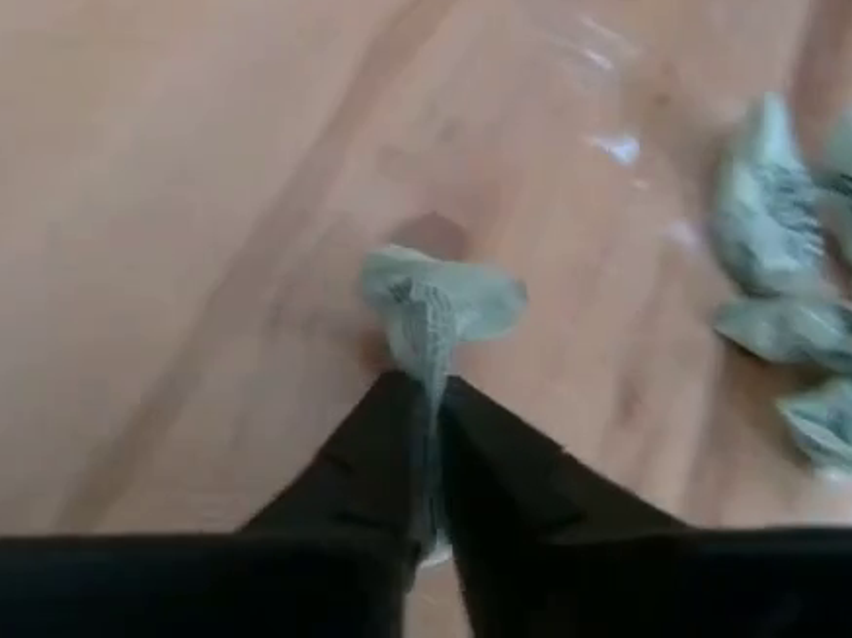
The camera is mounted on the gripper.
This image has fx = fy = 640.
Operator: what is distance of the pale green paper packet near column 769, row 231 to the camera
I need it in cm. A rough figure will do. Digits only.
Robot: 14
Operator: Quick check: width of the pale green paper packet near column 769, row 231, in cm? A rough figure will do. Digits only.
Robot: 2
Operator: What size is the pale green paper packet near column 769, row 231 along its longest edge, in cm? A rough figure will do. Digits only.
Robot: 4
